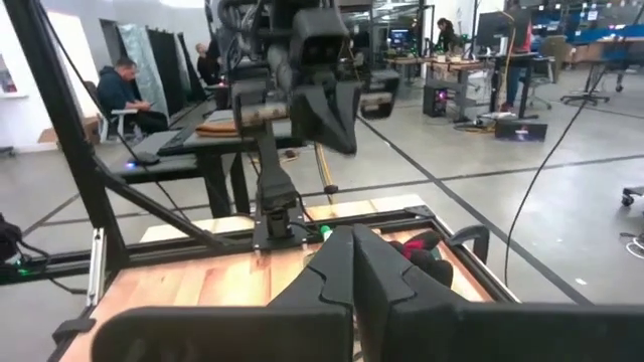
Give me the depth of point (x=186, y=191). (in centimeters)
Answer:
roughly 330.4 cm
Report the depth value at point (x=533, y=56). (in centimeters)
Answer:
roughly 424.1 cm
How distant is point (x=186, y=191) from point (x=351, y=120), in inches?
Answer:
roughly 129.5 in
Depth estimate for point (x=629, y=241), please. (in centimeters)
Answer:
roughly 205.7 cm
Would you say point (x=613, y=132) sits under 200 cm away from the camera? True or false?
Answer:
false
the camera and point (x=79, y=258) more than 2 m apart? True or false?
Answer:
false
